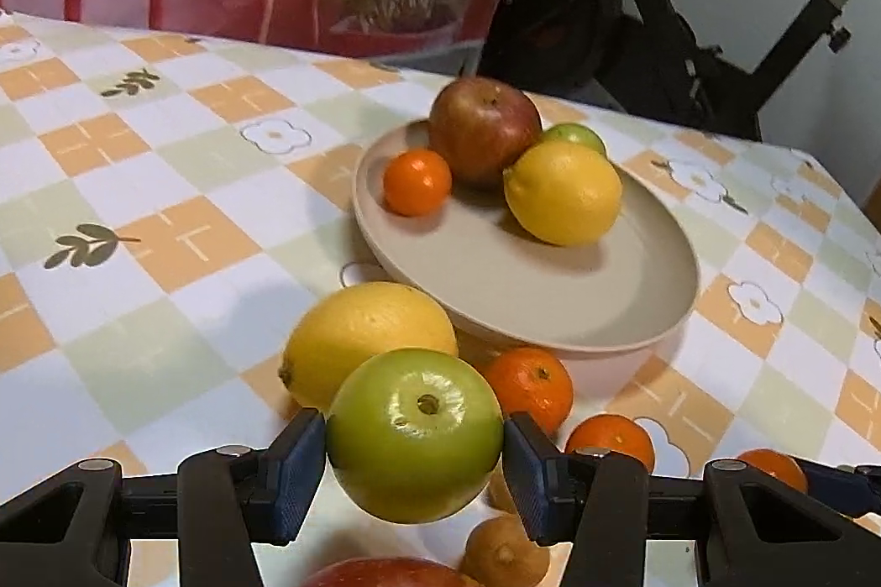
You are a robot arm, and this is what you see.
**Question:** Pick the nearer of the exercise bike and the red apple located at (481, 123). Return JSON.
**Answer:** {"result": "red apple"}

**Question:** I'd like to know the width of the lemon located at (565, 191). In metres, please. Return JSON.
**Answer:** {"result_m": 0.060}

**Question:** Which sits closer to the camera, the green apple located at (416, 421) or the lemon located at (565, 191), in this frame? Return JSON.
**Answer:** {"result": "green apple"}

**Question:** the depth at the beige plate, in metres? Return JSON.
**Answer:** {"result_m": 0.334}

